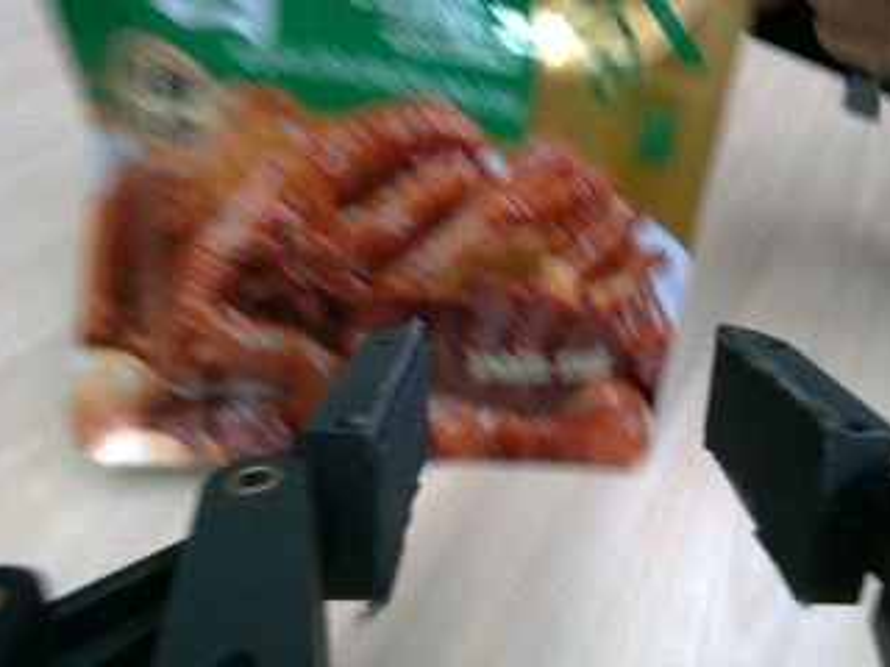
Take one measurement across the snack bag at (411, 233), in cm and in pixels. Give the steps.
Actual size ≈ 15.7 cm
Opposite edges: (90, 233), (685, 233)
Size in the image = 685 - 90 = 595 px
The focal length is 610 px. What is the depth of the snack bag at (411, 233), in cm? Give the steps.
Distance = focal length × actual size / size in the image = 610 × 15.7 / 595 = 16.1 cm
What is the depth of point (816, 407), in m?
0.074
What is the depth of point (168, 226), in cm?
15.0
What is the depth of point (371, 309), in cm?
15.7
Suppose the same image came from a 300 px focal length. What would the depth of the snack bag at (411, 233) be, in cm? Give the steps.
Distance = focal length × actual size / size in the image = 300 × 15.7 / 595 = 7.9 cm
